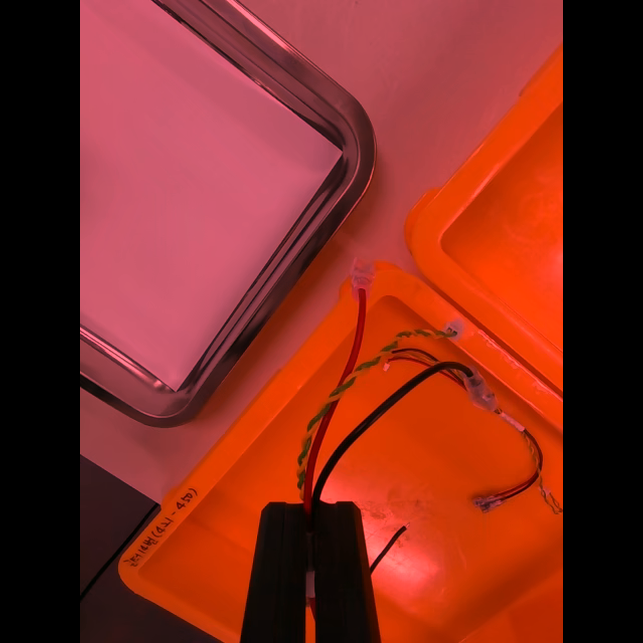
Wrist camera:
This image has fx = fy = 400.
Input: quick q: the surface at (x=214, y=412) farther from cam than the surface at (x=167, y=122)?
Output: yes
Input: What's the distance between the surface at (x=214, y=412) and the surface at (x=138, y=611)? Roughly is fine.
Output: 41 cm
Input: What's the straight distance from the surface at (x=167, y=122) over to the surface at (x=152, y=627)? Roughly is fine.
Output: 63 cm
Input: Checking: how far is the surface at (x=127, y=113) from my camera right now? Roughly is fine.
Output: 25 cm
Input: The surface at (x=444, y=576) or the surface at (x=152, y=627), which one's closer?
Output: the surface at (x=444, y=576)
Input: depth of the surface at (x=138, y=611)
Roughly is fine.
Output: 53 cm
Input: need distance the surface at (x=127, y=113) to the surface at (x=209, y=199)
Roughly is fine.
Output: 7 cm
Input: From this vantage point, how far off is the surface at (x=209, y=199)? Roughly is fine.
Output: 26 cm
